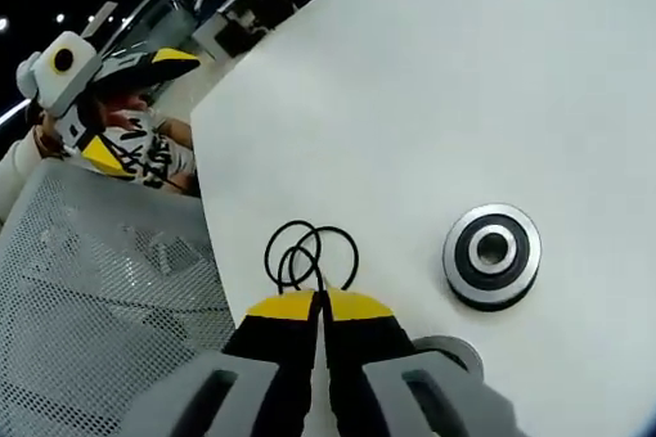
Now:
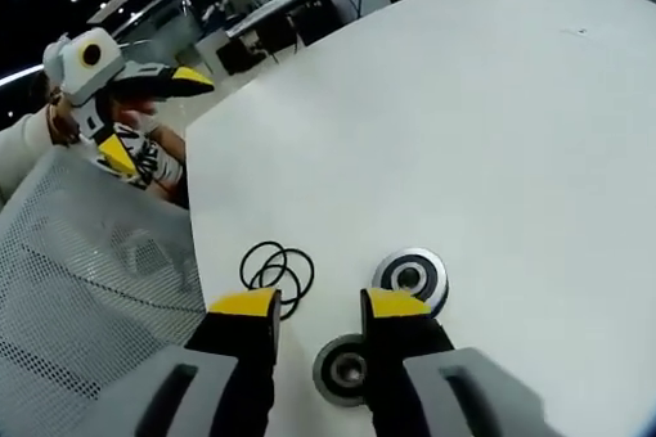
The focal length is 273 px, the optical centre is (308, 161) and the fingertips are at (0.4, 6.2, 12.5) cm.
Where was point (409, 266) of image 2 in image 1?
[491, 231]
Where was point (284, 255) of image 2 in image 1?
[317, 235]
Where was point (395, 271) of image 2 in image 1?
[473, 240]
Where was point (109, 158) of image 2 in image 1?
[95, 162]
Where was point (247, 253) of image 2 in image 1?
[272, 238]
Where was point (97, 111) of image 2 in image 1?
[78, 117]
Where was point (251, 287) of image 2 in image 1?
[280, 281]
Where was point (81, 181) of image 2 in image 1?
[77, 191]
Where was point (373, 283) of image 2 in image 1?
[445, 262]
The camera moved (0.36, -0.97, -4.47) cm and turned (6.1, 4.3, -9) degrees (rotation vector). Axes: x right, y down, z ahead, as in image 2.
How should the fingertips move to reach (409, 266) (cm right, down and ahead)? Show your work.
Same point in image 1: (491, 231)
Lens distortion: too large to triangulate
Estimated depth ≈ 13.3 cm
Right of the camera ≈ 5.5 cm
Down from the camera ≈ 5.7 cm
Offset = (right, down, depth) − fingertips = (5.5, 5.7, 13.3) − (0.4, 6.2, 12.5) = (5.1, -0.5, 0.8) cm
Between the fingers? no
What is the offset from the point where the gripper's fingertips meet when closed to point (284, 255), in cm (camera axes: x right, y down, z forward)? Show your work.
Same point in image 1: (317, 235)
Lens distortion: too large to triangulate
Estimated depth ≈ 20.0 cm
Right of the camera ≈ -1.8 cm
Down from the camera ≈ 7.2 cm
Offset = (right, down, depth) − fingertips = (-1.8, 7.2, 20.0) − (0.4, 6.2, 12.5) = (-2.2, 1.0, 7.5) cm
Between the fingers? no
